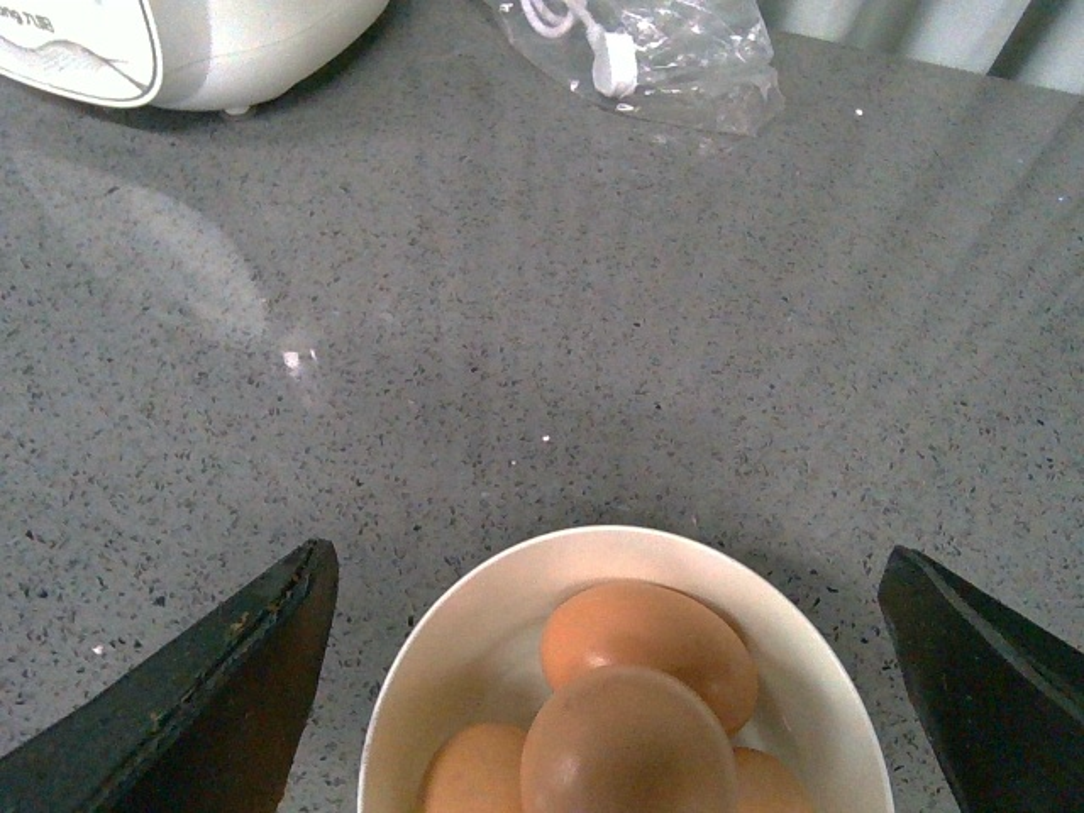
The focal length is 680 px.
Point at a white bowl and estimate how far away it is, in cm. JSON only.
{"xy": [464, 669], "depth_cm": 17.7}
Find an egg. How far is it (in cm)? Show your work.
Location: (619, 622)
Endpoints: (547, 621), (757, 676)
Apparent span = √((757 - 547)² + (676 - 621)²) = 217 px
Real span ≈ 5.6 cm
Distance from the camera = focal length × real span / apparent span = 680 × 5.6 / 217 = 17.5 cm
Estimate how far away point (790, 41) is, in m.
0.453
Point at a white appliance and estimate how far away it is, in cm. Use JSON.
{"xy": [182, 55], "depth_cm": 29.1}
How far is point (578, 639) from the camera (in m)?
0.173
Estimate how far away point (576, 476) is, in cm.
24.4
